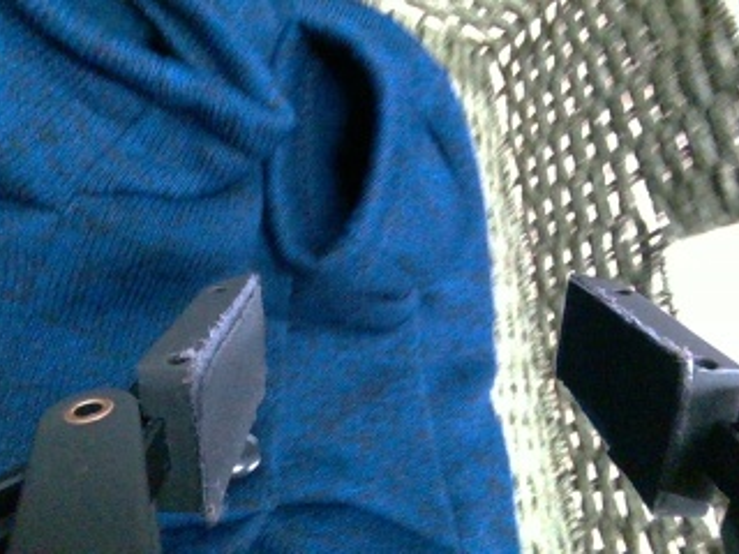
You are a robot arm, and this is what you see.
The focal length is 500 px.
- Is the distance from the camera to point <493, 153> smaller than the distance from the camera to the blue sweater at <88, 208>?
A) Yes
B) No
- B
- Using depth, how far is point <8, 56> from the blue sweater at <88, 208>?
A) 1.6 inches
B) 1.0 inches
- A
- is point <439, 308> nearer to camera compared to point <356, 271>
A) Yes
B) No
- B
